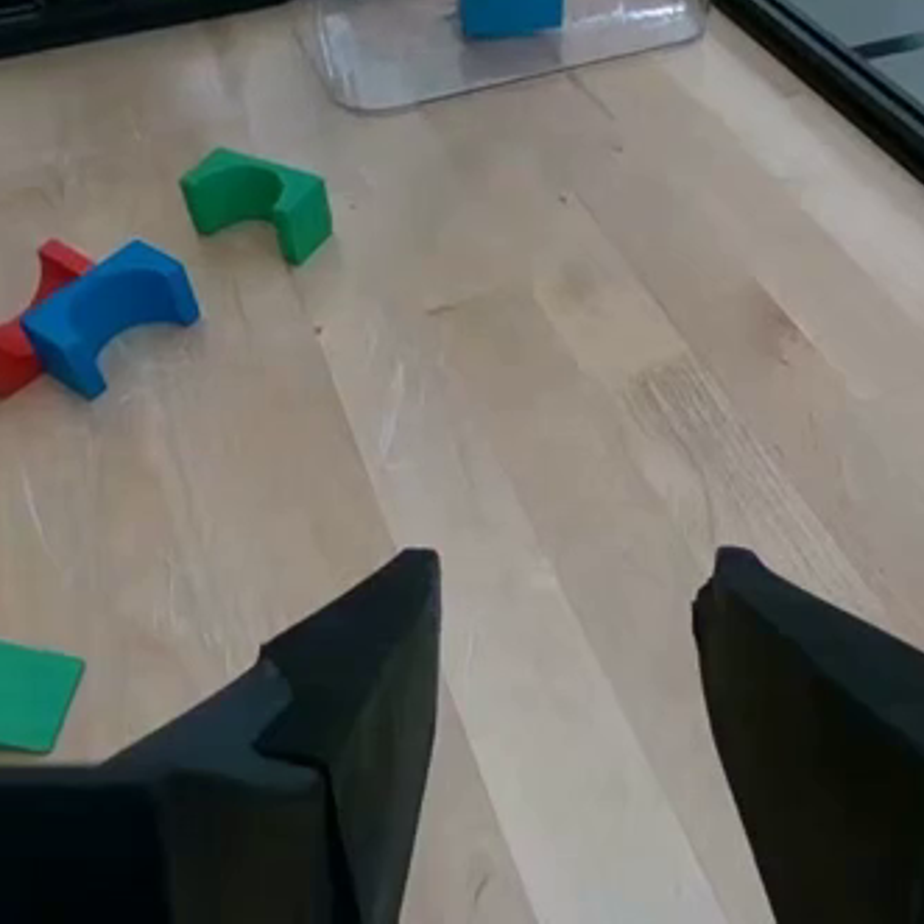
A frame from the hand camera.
1. Would an arrow drawn from the gripper pointing away from the blue arch near 118,314 aim to the right or left?
Right
2. If a push sent the blue arch near 118,314 sliding away from the green arch near 261,196, which direction would it head from the camera's viewpoint, left or right?
Left
